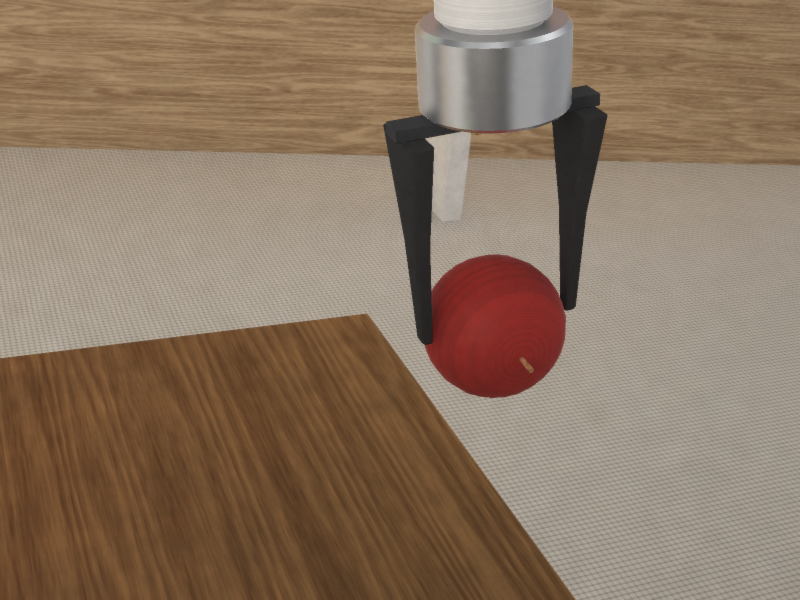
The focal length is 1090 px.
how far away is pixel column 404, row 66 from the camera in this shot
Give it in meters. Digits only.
3.47
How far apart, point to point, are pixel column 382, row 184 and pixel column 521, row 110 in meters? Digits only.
2.97
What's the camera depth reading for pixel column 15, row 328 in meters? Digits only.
2.46
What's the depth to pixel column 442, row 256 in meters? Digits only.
2.98
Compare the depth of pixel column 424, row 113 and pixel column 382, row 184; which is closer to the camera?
pixel column 424, row 113
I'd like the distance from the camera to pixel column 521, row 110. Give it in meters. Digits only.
0.43
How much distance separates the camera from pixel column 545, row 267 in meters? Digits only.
2.97
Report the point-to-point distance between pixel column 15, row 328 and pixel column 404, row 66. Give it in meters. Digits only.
1.56
